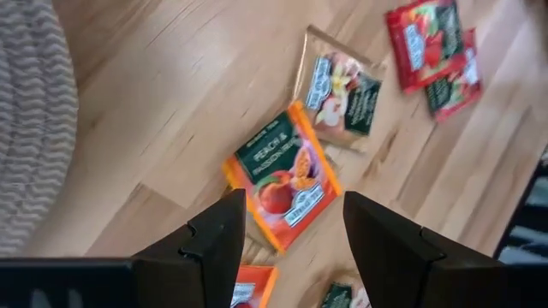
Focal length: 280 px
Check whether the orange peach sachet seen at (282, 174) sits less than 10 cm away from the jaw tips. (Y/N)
Y
